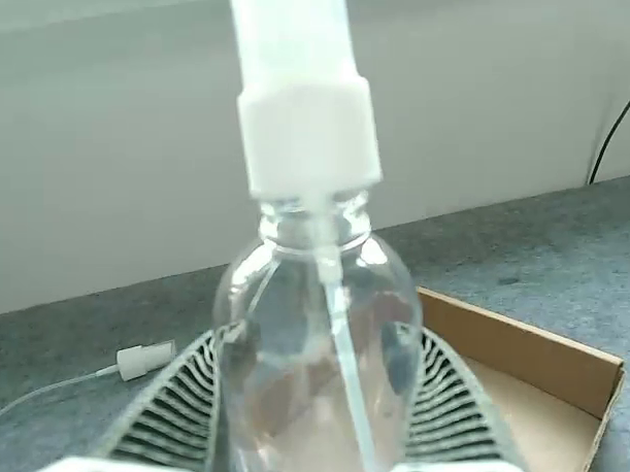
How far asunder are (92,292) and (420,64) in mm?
388

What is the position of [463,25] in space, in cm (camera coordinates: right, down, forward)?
(13.3, -18.9, 41.7)

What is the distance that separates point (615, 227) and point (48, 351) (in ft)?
1.710

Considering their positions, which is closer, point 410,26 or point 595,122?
point 410,26

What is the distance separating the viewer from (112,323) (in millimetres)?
422

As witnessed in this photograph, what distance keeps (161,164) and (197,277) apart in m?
0.116

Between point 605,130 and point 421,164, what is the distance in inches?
8.13

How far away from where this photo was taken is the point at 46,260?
0.450 metres

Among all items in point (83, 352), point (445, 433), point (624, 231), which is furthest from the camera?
point (624, 231)

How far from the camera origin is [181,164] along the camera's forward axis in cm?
43.2

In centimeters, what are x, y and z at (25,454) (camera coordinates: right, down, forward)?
(-19.1, 14.5, 30.8)

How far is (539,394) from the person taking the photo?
0.286 meters

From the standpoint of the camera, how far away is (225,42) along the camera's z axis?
1.286ft

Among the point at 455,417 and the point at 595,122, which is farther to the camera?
the point at 595,122

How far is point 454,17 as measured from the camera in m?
0.412

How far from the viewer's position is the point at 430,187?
48.7 cm

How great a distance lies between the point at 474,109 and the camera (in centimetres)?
45.7
